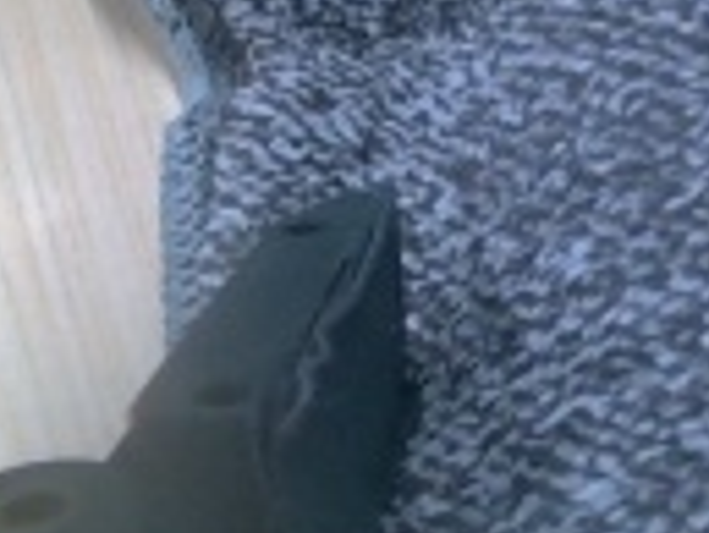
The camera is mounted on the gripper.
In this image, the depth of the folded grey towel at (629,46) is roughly 101 mm.
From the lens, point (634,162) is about 94 mm away.
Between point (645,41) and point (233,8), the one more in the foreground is point (645,41).
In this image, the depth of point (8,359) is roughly 149 mm.
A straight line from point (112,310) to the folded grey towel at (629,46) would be 74 mm long.
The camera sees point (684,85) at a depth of 97 mm.
